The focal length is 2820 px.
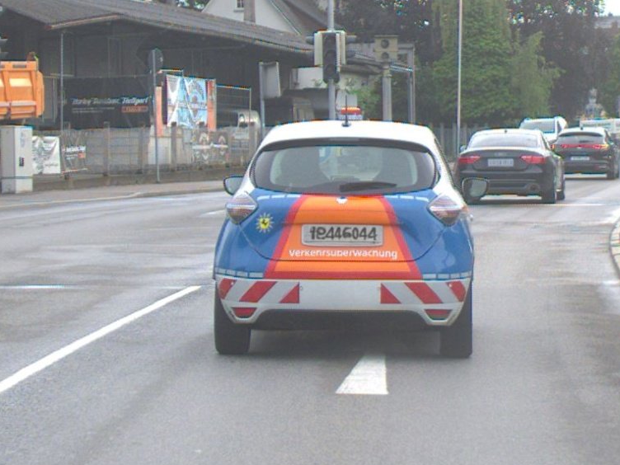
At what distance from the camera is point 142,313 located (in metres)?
21.4

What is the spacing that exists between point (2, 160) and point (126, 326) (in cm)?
3644

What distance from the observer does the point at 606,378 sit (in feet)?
54.2

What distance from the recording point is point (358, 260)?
57.6 ft

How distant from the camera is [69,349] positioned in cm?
1799

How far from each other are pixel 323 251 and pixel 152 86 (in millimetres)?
56267

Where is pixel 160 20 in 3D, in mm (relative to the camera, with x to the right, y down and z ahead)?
(-4102, -5783, 77465)

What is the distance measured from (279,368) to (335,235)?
1007mm

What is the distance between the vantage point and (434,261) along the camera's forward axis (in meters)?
17.6

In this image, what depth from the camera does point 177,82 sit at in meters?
73.7

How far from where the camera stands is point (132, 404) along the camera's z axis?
14.7 meters

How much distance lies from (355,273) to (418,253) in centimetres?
42

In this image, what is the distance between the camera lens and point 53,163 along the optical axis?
192 feet

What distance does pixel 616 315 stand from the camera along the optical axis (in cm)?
2149

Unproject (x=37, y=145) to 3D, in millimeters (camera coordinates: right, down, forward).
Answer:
(-5584, -1766, 57728)

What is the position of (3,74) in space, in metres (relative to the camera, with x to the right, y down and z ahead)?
(-6.51, -3.33, 59.81)
